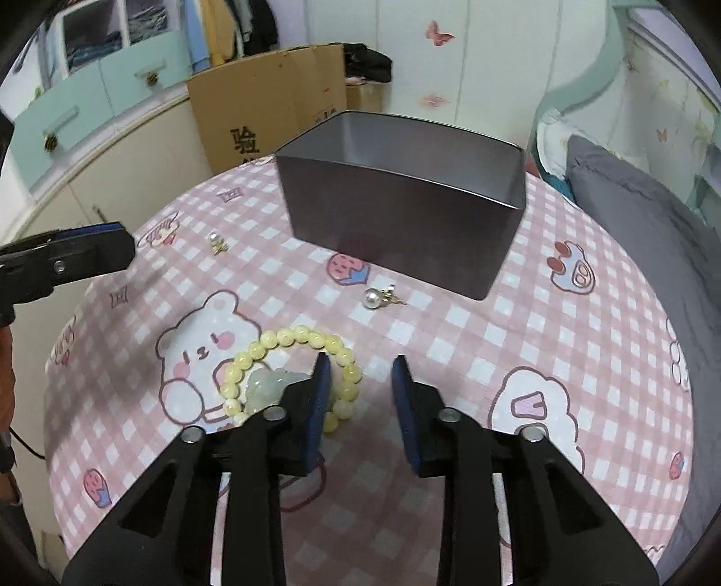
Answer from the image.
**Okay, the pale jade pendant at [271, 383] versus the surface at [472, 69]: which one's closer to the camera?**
the pale jade pendant at [271, 383]

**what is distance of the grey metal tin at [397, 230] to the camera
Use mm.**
roughly 147 mm

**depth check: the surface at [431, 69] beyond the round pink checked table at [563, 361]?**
yep

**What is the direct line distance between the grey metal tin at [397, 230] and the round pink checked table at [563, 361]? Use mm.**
roughly 125 mm

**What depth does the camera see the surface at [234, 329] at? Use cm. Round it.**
roughly 15 cm

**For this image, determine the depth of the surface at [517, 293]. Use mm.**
roughly 158 mm

